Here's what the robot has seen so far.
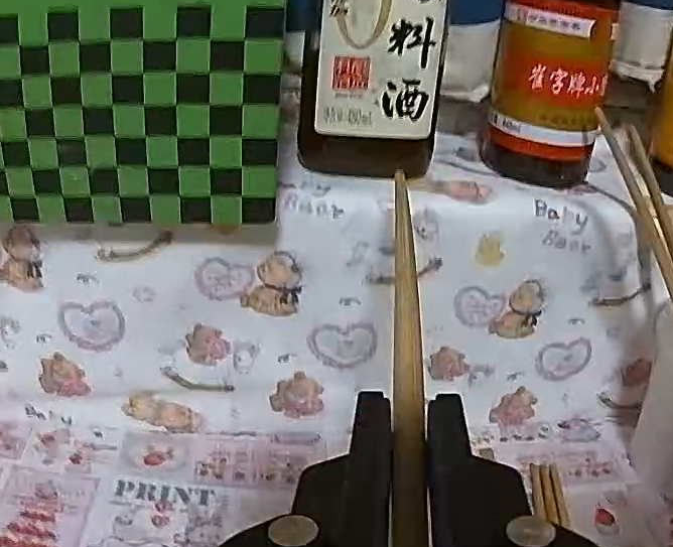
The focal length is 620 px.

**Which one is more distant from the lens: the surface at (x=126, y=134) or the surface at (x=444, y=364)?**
surface at (x=444, y=364)

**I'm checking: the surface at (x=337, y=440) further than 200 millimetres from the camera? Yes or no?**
yes

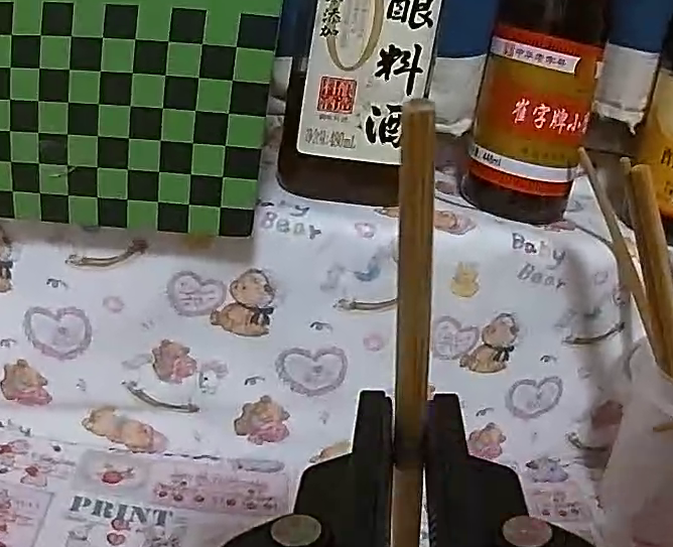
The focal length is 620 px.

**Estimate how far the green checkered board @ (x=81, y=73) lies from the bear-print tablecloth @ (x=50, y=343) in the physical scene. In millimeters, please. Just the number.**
143

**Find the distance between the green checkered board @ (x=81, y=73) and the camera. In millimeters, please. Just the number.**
220

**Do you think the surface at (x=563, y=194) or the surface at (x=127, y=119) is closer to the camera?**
surface at (x=127, y=119)

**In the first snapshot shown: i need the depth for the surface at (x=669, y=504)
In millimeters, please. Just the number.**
306

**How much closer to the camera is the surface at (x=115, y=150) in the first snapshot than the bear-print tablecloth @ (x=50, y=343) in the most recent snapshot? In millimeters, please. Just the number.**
53

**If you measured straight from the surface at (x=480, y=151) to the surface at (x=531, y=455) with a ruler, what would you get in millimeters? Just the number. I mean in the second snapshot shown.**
194

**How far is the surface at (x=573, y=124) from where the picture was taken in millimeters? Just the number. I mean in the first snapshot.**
304

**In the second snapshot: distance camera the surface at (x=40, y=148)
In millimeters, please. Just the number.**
232

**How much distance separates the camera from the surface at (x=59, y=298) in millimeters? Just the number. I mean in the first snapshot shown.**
297

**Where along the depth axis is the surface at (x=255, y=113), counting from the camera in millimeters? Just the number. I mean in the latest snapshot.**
237

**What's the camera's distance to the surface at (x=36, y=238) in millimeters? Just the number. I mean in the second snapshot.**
271

